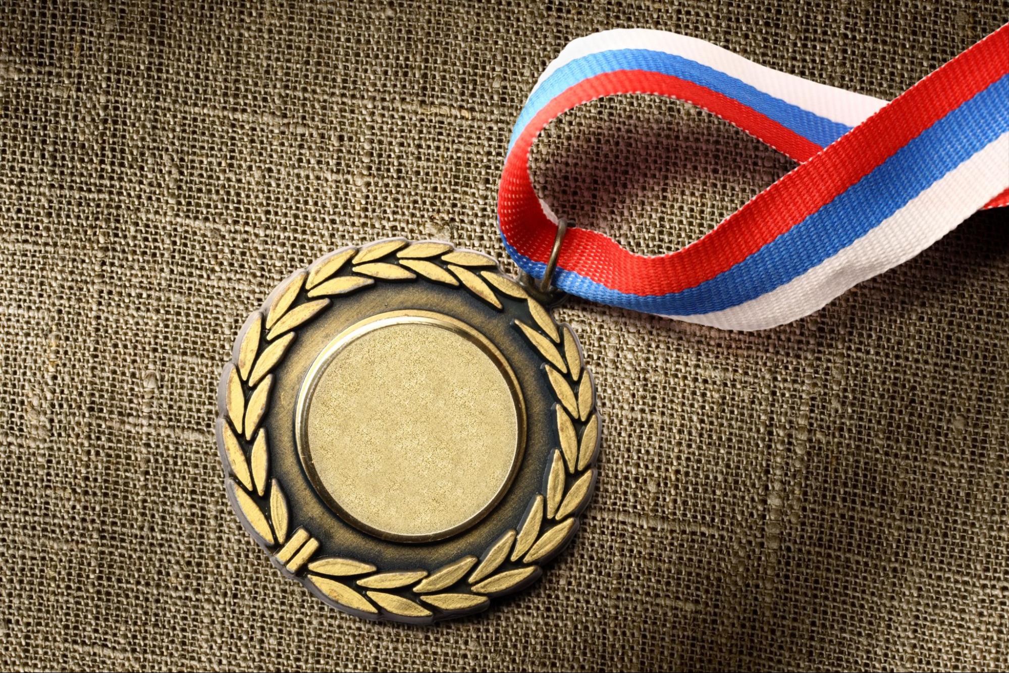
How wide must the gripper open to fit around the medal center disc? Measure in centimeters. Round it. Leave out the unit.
3

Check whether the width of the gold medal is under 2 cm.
no

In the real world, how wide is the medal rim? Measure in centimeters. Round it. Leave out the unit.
5

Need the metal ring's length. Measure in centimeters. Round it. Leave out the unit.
1

